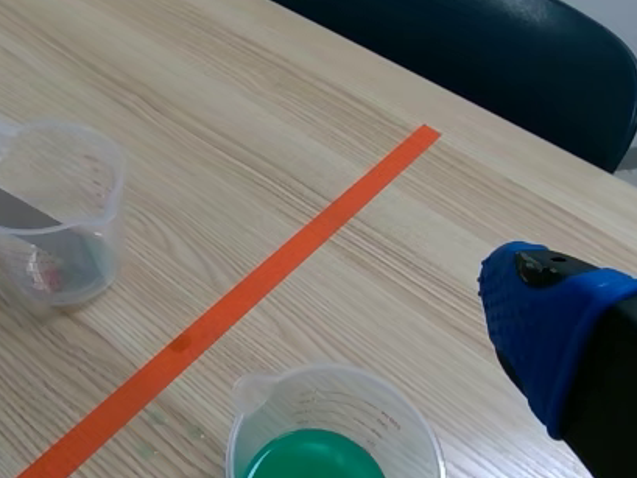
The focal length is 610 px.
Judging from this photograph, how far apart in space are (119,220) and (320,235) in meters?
0.16

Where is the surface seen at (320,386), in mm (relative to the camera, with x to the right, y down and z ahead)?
(0, 70, 288)

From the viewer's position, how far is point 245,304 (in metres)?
0.41

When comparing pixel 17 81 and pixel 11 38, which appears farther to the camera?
pixel 11 38

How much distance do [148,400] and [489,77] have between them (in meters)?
0.45

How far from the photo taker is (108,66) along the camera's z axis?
1.814ft

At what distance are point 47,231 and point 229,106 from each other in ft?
0.85

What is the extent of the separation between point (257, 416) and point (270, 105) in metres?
0.33

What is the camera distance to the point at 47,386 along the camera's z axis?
348 mm

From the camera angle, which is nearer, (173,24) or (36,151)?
(36,151)

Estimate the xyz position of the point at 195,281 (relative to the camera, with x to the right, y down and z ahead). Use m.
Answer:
(-0.084, 0.029, 0.413)

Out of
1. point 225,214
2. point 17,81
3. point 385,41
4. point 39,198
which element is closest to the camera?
point 39,198

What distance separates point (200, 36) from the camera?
602 millimetres

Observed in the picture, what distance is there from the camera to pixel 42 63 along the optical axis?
1.783ft

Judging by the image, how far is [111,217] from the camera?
331 mm

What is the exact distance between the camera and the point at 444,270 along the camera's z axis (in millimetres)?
450

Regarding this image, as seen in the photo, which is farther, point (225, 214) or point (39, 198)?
point (225, 214)

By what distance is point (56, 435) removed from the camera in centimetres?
33.1

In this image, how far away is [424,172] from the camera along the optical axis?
0.52 meters

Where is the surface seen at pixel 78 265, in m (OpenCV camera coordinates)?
(-0.141, 0.016, 0.352)

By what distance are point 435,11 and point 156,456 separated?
1.645 ft

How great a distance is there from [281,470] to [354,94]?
364mm

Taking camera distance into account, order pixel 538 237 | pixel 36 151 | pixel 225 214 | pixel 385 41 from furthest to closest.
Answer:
pixel 385 41 > pixel 538 237 > pixel 225 214 > pixel 36 151
